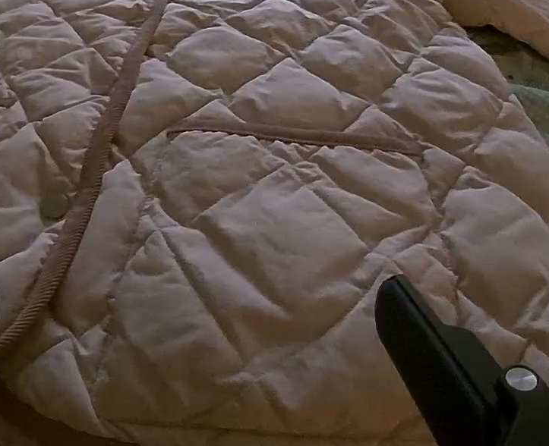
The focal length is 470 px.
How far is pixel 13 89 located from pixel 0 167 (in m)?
0.08

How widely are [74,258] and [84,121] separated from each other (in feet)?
0.30

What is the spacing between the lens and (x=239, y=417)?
15.8 cm

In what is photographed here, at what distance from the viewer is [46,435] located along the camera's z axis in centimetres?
15.6

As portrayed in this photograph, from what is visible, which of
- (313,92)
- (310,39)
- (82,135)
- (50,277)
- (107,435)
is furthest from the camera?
(310,39)

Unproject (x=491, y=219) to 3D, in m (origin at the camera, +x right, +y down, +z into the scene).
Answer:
(0.107, 0.002, 0.211)

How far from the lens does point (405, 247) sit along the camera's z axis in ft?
0.67

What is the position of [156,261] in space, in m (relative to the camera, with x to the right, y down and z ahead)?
(-0.048, 0.016, 0.189)

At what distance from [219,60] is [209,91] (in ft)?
0.11

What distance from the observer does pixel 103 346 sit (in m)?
0.17

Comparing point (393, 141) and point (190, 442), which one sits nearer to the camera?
point (190, 442)

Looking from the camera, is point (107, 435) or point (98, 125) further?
point (98, 125)

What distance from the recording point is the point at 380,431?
157 millimetres

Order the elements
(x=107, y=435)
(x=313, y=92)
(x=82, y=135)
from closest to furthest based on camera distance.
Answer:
(x=107, y=435)
(x=82, y=135)
(x=313, y=92)

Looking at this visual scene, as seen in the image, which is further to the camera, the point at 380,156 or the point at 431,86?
the point at 431,86

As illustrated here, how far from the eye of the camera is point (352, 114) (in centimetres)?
26.5

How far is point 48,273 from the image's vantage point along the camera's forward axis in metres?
0.18

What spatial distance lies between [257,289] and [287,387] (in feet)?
0.13

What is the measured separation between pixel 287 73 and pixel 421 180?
0.11 metres

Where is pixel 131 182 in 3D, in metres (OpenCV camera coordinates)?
(-0.070, -0.019, 0.221)

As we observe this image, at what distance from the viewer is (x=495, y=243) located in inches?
7.97

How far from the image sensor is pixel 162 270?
7.31 inches

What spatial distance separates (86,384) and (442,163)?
0.663 ft
